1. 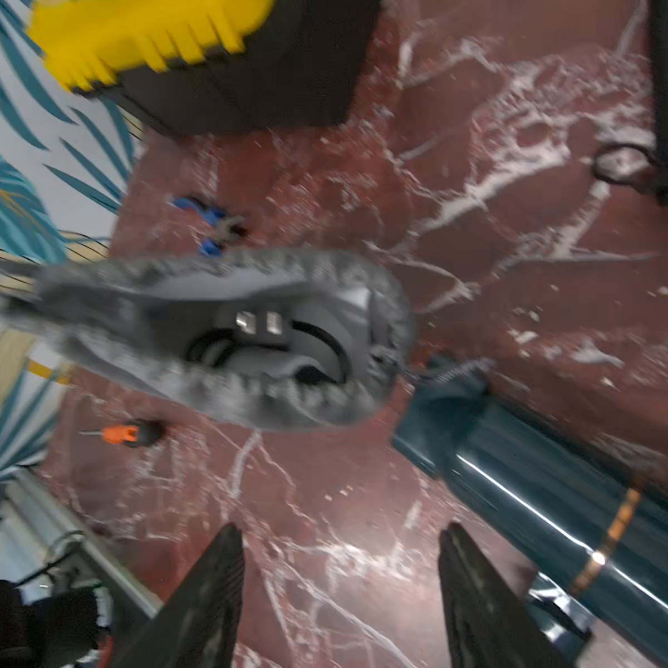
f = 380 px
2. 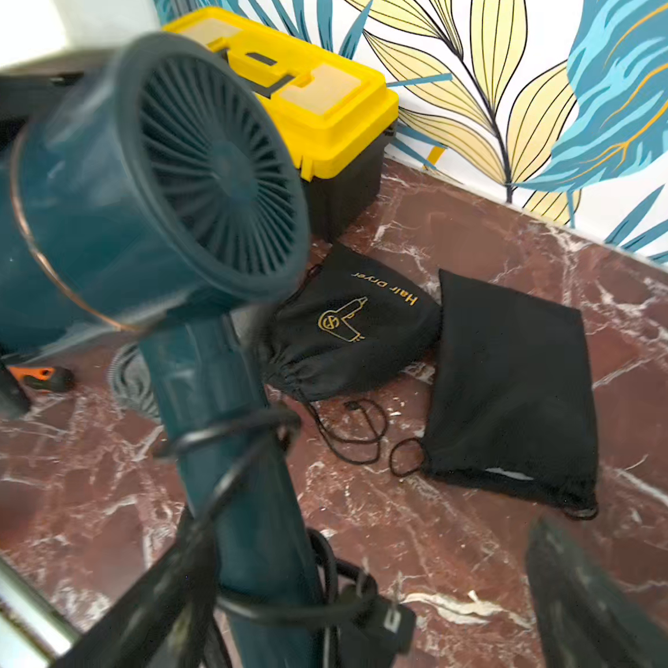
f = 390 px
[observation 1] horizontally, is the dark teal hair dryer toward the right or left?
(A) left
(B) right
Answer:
B
